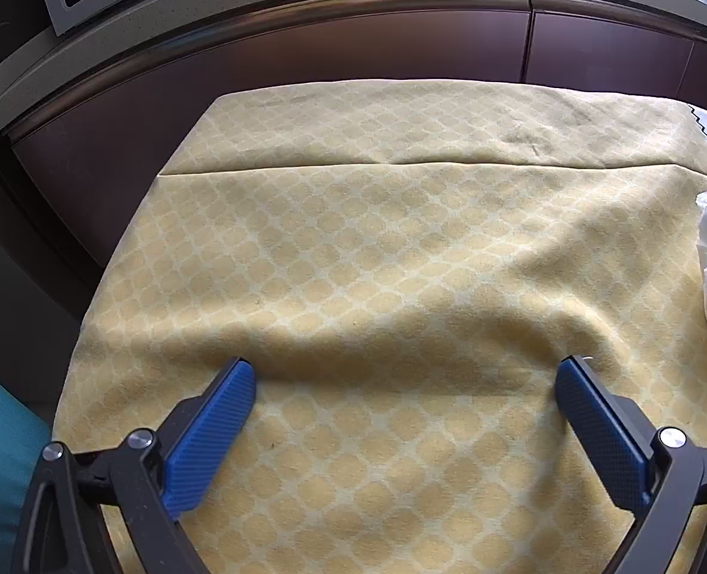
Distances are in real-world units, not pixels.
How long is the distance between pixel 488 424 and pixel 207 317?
0.11m

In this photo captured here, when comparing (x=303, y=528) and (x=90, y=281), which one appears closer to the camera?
(x=303, y=528)

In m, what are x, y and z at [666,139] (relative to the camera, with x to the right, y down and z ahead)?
(0.190, -0.090, 0.151)

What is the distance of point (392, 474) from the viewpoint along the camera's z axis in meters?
0.10

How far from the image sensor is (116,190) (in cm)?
43.2

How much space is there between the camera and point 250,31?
0.30 meters

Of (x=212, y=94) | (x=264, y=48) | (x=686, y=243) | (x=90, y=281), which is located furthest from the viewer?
(x=90, y=281)

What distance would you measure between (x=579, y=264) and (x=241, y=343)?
128 mm

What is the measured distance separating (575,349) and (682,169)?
146mm

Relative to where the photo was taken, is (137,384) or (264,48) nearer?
(137,384)

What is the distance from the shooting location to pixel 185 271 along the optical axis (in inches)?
5.81

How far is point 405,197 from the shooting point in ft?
0.51

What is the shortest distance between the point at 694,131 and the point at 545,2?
0.26 meters

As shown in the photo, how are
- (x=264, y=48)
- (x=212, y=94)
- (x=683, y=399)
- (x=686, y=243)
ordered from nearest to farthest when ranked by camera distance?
(x=683, y=399), (x=686, y=243), (x=264, y=48), (x=212, y=94)

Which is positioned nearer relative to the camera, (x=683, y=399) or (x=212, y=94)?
(x=683, y=399)

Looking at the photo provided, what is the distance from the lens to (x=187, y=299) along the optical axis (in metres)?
0.14

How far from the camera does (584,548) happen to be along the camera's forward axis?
0.07 metres

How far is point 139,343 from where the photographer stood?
0.13 metres

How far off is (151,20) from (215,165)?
0.841ft

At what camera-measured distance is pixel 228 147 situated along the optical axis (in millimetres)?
192

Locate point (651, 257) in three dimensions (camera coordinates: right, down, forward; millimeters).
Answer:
(128, -11, 120)

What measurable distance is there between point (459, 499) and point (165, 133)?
18.13 inches

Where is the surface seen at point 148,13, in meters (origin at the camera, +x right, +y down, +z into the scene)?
(-0.225, -0.267, 0.253)
